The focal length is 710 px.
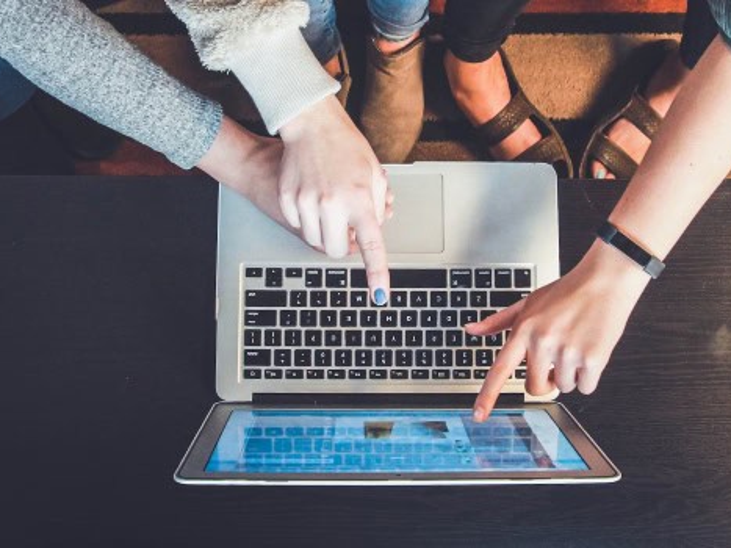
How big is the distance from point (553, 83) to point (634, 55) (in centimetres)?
16

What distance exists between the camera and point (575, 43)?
1.30 meters

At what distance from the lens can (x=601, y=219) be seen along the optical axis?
727 millimetres

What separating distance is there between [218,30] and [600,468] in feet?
1.65

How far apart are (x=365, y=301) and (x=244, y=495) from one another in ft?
0.75

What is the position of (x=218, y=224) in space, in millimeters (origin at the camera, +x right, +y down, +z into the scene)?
(-149, -50, 721)

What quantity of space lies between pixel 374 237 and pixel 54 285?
345 mm

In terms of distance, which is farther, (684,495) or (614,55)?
(614,55)

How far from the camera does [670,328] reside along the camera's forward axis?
28.3 inches

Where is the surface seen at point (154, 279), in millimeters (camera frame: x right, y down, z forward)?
(-218, 6, 736)

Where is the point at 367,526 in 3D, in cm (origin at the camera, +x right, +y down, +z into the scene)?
(0, 25, 69)

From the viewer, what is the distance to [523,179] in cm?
72

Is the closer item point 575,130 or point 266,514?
point 266,514

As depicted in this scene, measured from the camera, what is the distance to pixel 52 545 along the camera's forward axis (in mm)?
699

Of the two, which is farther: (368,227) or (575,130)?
(575,130)

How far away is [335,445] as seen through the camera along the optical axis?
24.7 inches

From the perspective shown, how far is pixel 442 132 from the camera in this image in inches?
50.4

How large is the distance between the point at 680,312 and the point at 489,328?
8.3 inches

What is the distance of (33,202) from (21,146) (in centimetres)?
51

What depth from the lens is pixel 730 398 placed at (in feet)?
2.33

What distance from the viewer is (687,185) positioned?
0.64 metres
